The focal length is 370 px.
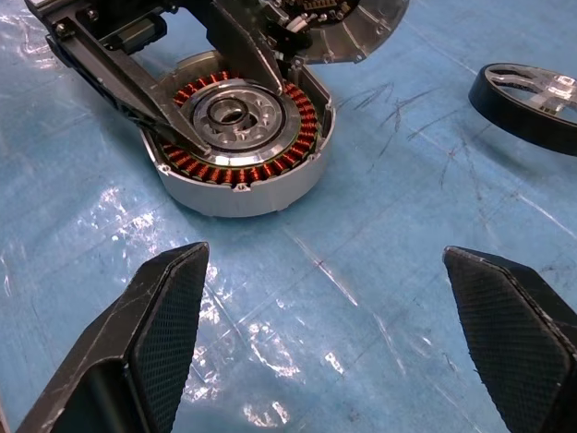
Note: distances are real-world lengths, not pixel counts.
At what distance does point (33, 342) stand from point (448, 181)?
206 mm

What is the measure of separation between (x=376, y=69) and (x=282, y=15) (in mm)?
95

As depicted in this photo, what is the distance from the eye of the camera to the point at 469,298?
91mm

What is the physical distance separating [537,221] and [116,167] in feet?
0.719

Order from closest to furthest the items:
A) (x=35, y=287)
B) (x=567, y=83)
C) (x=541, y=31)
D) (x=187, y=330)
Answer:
(x=187, y=330)
(x=35, y=287)
(x=567, y=83)
(x=541, y=31)

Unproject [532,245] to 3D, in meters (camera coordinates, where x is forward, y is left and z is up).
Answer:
(0.177, -0.119, -0.014)

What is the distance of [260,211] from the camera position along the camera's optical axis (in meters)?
0.165

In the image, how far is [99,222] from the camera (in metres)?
0.173

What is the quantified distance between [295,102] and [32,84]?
17.0cm

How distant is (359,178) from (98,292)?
13.6cm

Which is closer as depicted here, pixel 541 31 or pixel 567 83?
pixel 567 83

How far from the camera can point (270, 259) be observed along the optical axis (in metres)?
0.166

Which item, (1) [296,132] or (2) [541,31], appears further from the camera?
(2) [541,31]

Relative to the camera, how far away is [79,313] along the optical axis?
0.149 meters

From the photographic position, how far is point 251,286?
159mm

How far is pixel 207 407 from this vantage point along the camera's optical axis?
13.4cm

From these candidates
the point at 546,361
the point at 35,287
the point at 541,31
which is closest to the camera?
the point at 546,361

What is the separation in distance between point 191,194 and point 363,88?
13.6cm

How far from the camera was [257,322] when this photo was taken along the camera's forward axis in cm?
15.2

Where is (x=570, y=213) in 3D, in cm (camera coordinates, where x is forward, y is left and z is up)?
(18.7, -14.6, 0.1)

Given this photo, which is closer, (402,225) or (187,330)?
(187,330)

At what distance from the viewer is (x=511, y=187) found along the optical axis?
0.194 metres

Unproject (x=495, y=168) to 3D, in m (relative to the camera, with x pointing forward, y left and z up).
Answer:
(0.200, -0.115, 0.027)
